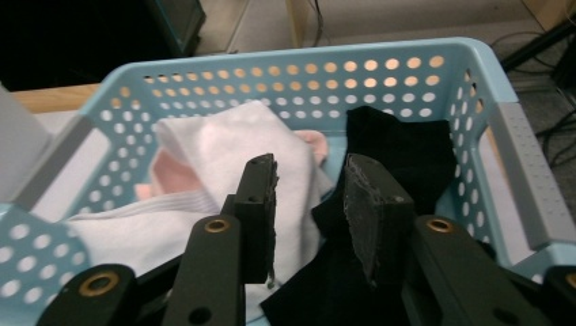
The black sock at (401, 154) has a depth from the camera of 22 cm.
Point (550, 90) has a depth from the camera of 110 cm.
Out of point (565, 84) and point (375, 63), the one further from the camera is point (565, 84).
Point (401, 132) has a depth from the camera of 23 cm.
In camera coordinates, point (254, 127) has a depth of 24 cm.
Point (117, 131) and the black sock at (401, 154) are 24 cm apart.
